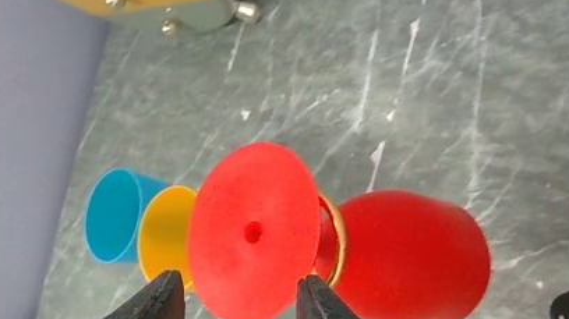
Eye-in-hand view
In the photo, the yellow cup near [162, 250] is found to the left of the gripper.
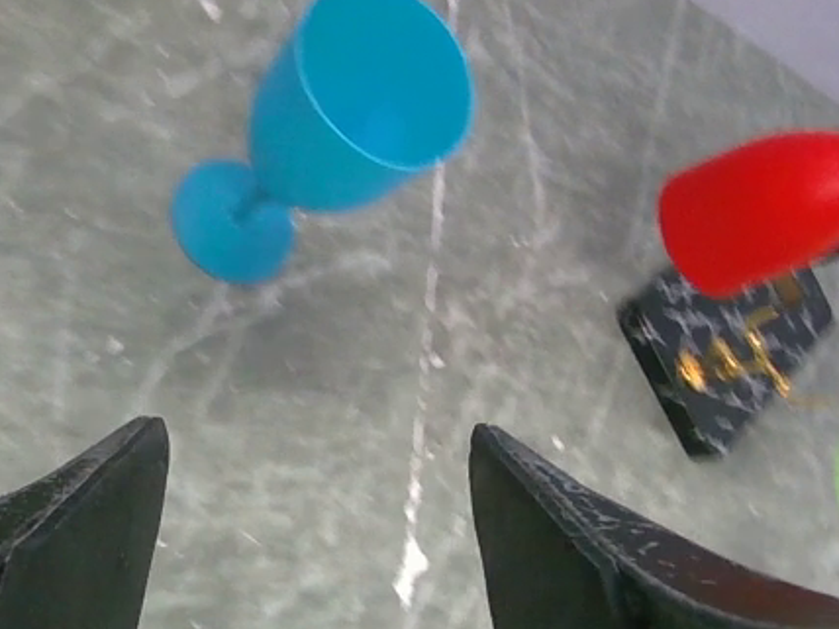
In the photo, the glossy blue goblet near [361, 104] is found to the right of the gripper.
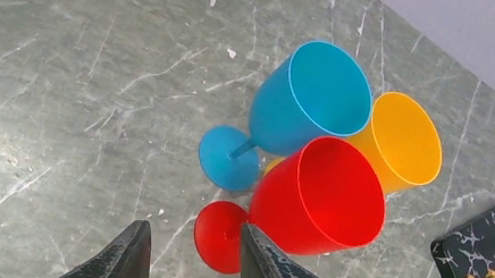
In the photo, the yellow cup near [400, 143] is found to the right of the gripper.
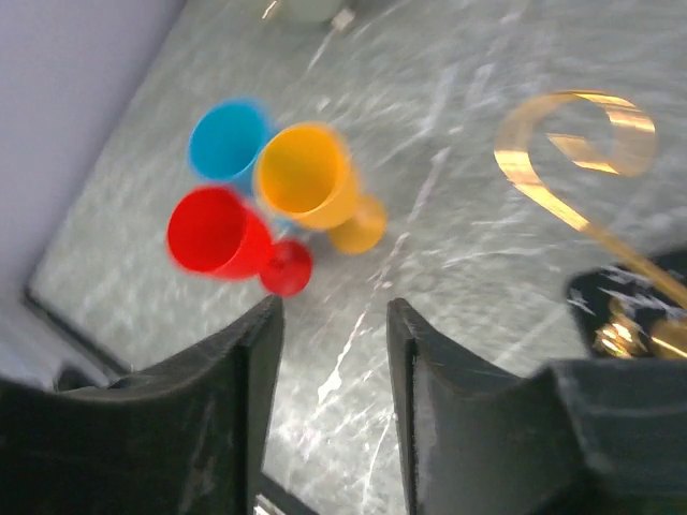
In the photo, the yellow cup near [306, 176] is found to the left of the gripper.
